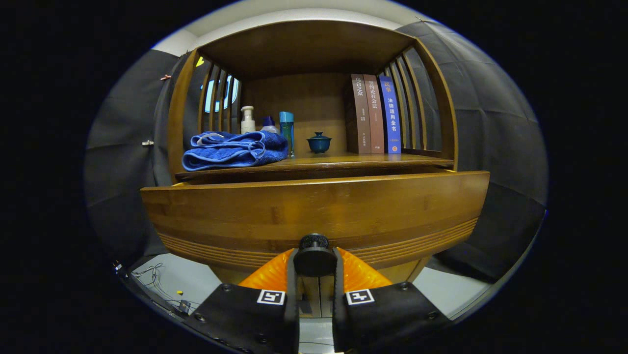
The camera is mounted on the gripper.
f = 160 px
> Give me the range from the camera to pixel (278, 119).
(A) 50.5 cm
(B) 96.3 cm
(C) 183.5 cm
A
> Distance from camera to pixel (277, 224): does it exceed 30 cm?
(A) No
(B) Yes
A
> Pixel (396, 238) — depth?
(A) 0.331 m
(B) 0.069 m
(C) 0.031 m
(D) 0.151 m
D
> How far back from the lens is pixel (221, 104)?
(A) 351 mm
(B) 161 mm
A
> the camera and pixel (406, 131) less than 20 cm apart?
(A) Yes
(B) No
B
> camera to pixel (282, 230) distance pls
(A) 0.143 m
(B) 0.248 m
A
